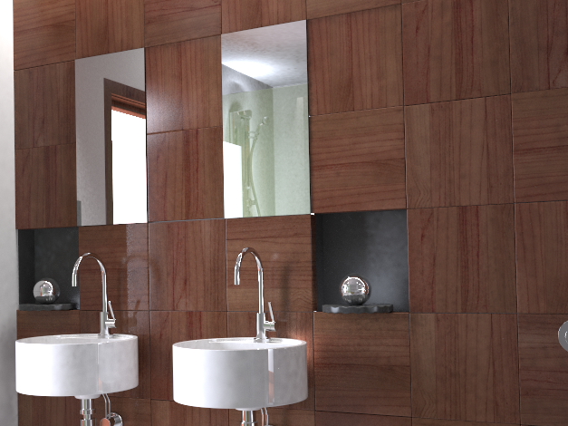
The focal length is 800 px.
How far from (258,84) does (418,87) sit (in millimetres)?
542

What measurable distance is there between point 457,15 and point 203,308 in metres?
1.25

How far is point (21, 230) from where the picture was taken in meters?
3.16

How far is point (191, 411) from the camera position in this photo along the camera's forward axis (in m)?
2.76

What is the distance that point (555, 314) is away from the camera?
2.30 meters

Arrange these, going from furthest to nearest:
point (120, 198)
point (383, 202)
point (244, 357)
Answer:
point (120, 198)
point (383, 202)
point (244, 357)

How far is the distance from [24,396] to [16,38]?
1.42 meters

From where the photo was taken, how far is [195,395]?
2.30 m

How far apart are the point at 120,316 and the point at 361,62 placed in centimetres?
124

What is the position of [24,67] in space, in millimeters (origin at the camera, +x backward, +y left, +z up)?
(-3155, 1026, 576)

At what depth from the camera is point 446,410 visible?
241cm

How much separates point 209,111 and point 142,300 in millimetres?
716

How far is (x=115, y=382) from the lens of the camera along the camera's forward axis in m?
2.59

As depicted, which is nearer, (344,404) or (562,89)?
(562,89)

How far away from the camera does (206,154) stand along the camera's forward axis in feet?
9.17

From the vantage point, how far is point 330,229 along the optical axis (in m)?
2.72

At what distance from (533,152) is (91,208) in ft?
5.14

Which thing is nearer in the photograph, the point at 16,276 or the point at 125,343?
the point at 125,343

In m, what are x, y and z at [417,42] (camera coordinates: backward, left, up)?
(-2.51, -0.41, 0.52)

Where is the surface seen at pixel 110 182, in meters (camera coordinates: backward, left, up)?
(-2.95, 0.64, 0.11)

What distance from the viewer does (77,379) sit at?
8.26ft

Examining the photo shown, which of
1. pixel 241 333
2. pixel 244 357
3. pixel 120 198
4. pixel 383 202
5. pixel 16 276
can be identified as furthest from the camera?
pixel 16 276

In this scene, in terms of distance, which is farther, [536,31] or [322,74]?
[322,74]
